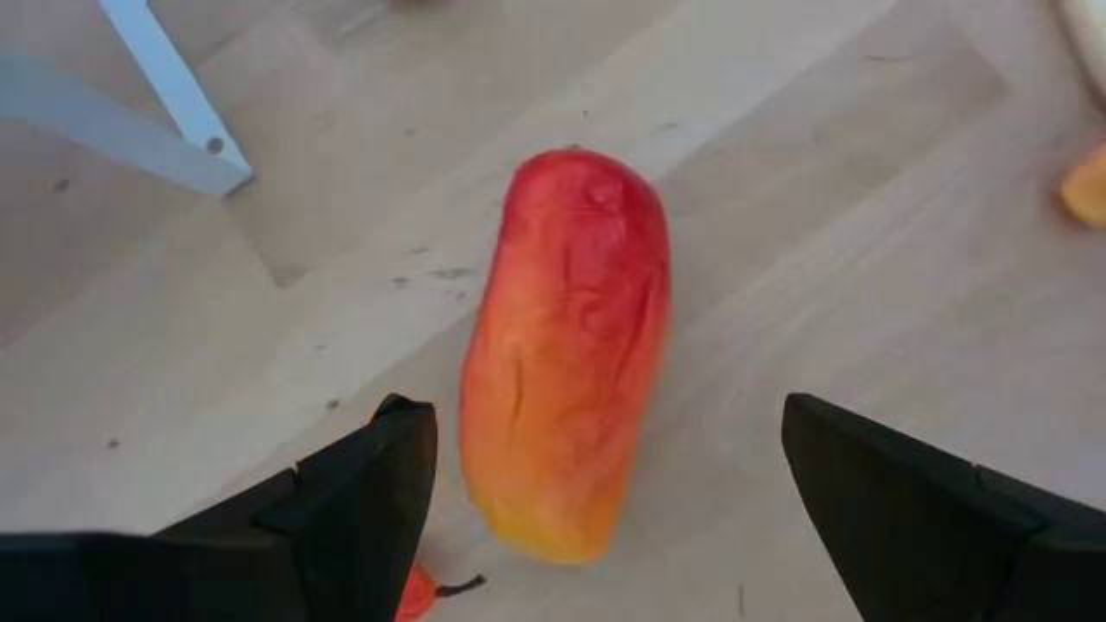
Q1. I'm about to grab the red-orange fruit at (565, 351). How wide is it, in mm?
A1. 50 mm

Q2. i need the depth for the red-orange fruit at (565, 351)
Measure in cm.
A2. Approximately 14 cm.

